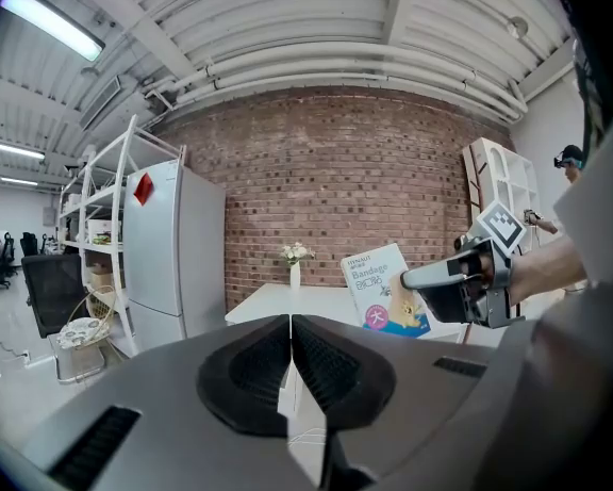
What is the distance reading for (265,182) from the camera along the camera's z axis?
1226mm

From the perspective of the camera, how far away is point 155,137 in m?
0.825

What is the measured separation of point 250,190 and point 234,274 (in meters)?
0.731

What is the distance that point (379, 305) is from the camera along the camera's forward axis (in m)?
0.200

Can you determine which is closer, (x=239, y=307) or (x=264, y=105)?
(x=239, y=307)

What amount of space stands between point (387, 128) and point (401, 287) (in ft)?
5.080

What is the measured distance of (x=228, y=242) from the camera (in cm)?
127.2

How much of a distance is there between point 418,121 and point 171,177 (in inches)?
79.00

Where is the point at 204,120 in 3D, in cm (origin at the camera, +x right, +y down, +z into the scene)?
(-105.8, -133.1, 123.1)

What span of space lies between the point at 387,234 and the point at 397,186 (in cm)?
39.8

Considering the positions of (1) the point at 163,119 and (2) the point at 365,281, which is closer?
(2) the point at 365,281

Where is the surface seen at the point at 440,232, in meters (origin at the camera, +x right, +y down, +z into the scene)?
(1.133, -0.096, 1.165)

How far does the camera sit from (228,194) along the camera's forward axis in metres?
1.251

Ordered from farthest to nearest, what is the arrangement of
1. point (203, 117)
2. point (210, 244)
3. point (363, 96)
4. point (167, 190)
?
point (203, 117) > point (363, 96) > point (210, 244) > point (167, 190)

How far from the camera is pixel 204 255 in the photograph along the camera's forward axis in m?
0.958

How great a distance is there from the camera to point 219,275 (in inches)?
45.27

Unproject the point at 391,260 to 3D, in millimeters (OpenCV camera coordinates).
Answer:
(123, 22, 221)

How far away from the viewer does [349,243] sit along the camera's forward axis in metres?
1.216

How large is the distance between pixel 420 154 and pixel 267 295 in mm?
1684

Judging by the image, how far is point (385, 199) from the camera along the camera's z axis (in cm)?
118.2

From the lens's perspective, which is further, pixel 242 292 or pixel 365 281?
pixel 242 292

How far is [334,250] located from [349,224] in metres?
0.233

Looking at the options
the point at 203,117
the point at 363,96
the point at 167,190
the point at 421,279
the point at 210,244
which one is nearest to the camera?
the point at 421,279
